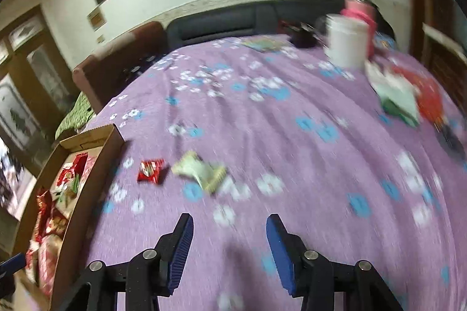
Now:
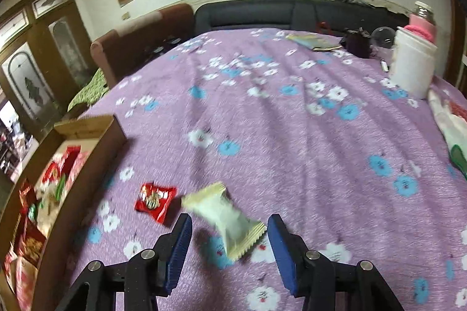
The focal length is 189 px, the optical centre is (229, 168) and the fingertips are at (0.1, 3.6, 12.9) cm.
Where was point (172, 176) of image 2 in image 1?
[160, 155]
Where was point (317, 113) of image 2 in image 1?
[257, 98]
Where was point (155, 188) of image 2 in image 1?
[150, 162]
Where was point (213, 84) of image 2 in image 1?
[184, 92]
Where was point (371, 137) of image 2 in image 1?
[298, 107]
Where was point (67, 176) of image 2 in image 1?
[80, 174]
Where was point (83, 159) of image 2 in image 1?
[93, 159]
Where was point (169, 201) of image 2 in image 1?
[160, 168]
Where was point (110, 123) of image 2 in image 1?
[111, 130]
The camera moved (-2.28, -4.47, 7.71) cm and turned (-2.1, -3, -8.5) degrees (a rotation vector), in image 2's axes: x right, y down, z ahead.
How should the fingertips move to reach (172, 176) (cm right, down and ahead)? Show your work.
Match in image 1: (160, 155)
Lens distortion: small
With the camera's turn undone = (160, 155) rotated by (2.1, 3, 8.5) degrees = (174, 139)
Parallax in y = 139 − 176 = -37 px
Pixels from centre = 139 − 168 = -29 px
Depth = (focal length × move down − pixels from centre × move ahead) / parallax = (189 × (-4.47) − (-29) × 7.71) / (-37) = (-844.83 − (-223.59)) / (-37) = -621.24 / (-37) = 16.8 cm
Right of the camera = (x − centre x) × depth / focal length = (172 − 229) × 16.8 / 189 = -5.1 cm
Down from the camera = (y − centre y) × depth / focal length = (176 − 168) × 16.8 / 189 = 0.7 cm
From the fingertips = (right, down, depth) − fingertips = (-5.1, 0.7, 16.8) − (0.1, 3.6, 12.9) = (-5.2, -2.9, 3.9) cm
If I closed now, would that point be between the fingertips? no
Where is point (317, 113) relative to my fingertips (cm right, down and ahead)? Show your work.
Match in image 1: (257, 98)
Lens distortion: too large to triangulate
Estimated depth ≈ 17.6 cm
Right of the camera ≈ 9.2 cm
Down from the camera ≈ -5.8 cm
From the fingertips = (right, down, depth) − fingertips = (9.2, -5.8, 17.6) − (0.1, 3.6, 12.9) = (9.1, -9.4, 4.7) cm
If I closed now, would that point be between the fingertips? no
